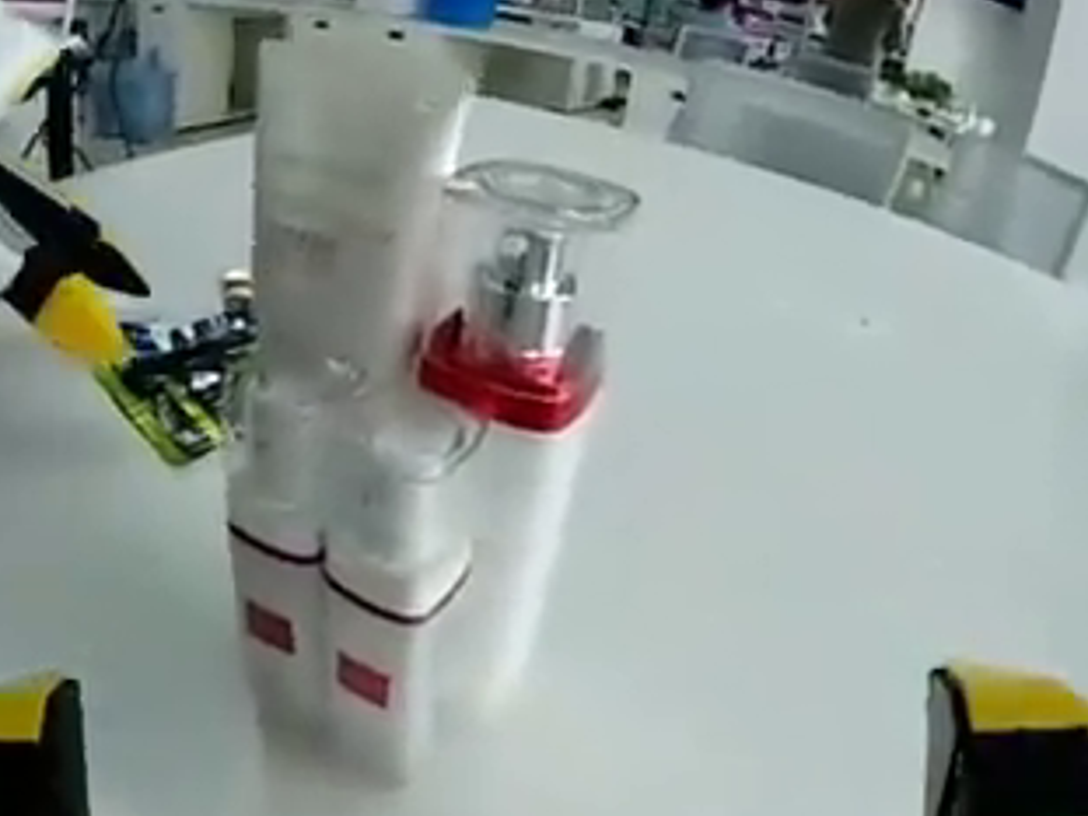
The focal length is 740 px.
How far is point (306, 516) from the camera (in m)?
0.155
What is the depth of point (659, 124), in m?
2.314
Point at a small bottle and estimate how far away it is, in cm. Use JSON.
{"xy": [393, 576], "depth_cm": 14.7}
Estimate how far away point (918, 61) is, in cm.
430.6
